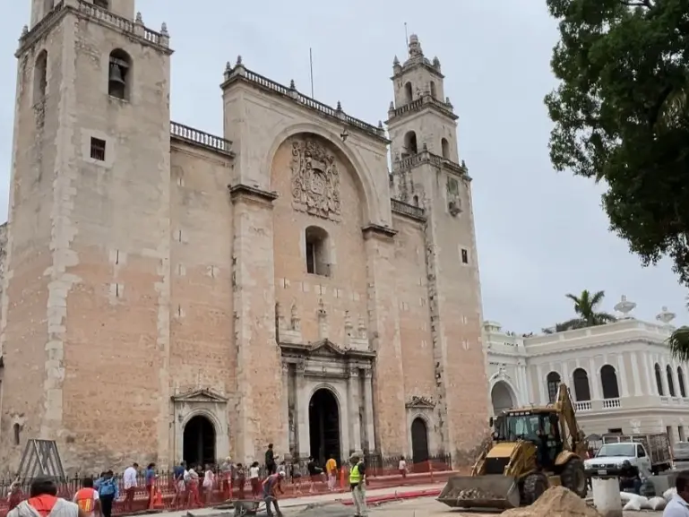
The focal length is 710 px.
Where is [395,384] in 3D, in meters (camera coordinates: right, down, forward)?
(1.88, 4.65, 26.21)

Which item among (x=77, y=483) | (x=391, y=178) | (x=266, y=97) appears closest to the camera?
(x=77, y=483)

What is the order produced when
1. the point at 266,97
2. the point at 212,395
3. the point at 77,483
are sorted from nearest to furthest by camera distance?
the point at 77,483, the point at 212,395, the point at 266,97

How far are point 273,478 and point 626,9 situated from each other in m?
10.1

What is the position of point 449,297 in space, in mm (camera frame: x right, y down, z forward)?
(4471, 1685, 30445)

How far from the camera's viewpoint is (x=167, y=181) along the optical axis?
20647mm

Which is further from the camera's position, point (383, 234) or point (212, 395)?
point (383, 234)

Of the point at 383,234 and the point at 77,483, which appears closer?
the point at 77,483

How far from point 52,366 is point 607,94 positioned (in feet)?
44.8

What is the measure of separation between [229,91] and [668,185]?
17.0 m

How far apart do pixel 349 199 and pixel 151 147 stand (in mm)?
9096

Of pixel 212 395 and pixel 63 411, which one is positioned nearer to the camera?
pixel 63 411

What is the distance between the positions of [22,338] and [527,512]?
13.5 m

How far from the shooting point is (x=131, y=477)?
16.0 metres

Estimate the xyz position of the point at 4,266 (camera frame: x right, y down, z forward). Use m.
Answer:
(-9.93, 0.24, 20.47)

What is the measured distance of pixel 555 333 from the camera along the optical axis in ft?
124

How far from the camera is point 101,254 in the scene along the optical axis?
18.6m

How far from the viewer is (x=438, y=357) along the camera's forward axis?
1149 inches

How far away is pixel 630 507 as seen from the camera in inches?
534

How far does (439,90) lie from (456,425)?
15.5m

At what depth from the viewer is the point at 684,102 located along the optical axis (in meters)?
9.42

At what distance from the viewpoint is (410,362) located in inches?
1108

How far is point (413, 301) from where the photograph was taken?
2919cm
